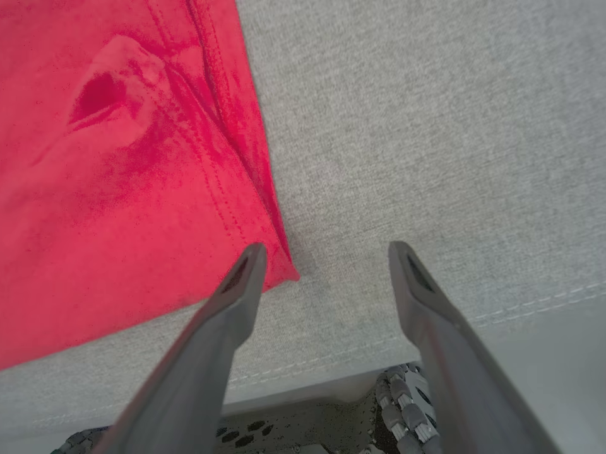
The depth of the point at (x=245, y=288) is 0.086m.
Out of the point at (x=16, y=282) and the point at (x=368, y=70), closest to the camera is the point at (x=368, y=70).
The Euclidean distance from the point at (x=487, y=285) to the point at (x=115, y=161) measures 0.163m.
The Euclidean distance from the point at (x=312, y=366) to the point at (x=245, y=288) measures 0.070m.
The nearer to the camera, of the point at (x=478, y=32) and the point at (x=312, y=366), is the point at (x=478, y=32).
